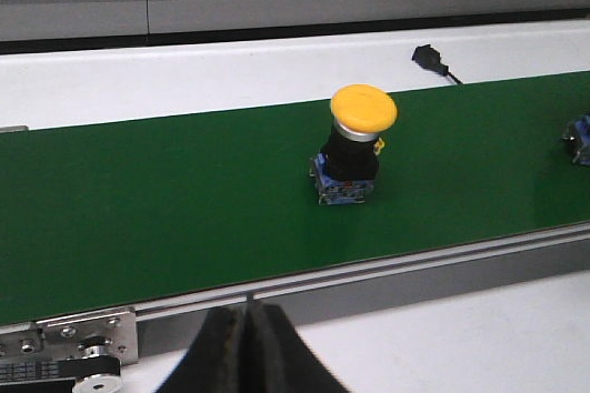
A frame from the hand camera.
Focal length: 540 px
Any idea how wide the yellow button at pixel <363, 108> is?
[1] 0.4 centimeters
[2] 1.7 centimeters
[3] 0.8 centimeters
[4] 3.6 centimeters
4
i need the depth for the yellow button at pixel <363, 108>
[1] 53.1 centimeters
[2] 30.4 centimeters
2
